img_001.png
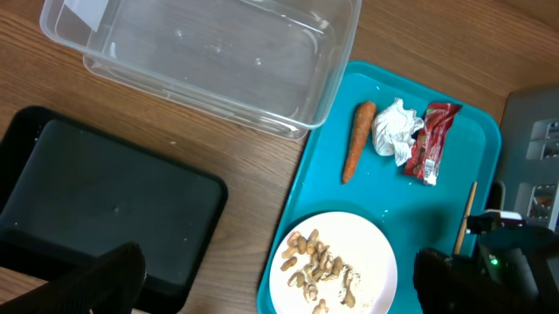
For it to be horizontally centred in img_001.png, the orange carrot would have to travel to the left.
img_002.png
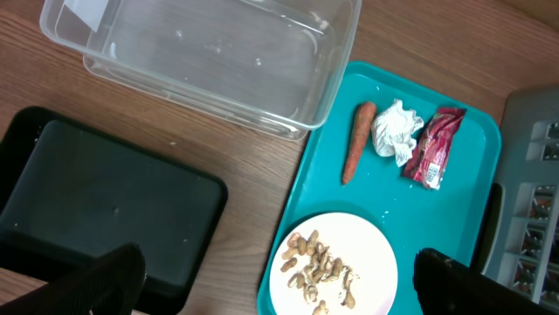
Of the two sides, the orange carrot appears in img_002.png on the right.
